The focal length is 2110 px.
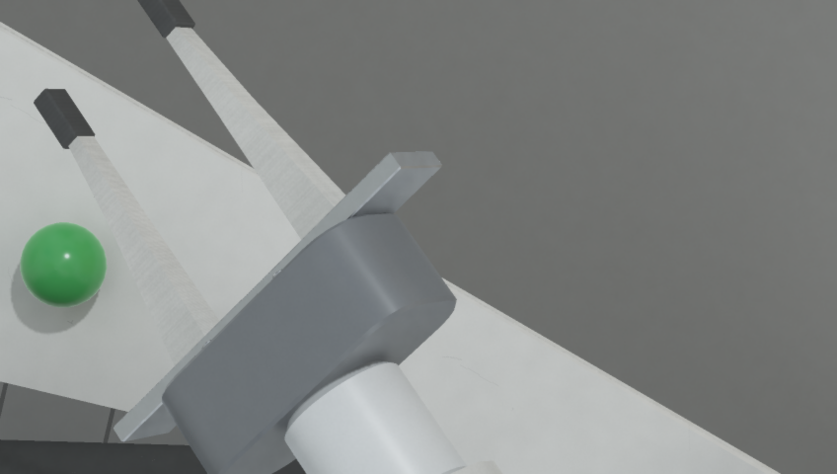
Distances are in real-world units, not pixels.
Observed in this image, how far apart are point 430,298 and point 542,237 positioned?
1119mm

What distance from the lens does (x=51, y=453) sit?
3.167ft

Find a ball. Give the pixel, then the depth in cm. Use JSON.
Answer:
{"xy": [63, 265], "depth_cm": 96.0}

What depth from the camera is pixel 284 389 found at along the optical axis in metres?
0.61

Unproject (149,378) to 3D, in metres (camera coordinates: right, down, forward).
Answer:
(-0.128, 0.067, 1.003)

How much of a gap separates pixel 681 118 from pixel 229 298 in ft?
2.57

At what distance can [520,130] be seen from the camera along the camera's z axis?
171.3 cm

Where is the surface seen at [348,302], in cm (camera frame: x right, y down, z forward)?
(-2.0, 1.9, 59.6)

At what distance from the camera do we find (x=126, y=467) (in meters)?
0.93

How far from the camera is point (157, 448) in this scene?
990 mm

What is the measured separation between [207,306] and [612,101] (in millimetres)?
1088

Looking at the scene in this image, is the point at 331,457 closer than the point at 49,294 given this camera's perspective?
Yes

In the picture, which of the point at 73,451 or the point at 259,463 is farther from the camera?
the point at 73,451

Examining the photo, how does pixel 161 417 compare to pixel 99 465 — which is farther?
pixel 99 465

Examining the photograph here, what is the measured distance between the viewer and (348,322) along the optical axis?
596 mm

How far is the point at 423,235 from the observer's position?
5.632 ft

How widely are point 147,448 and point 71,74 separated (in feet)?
0.59

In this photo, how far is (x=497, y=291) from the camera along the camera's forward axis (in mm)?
1719
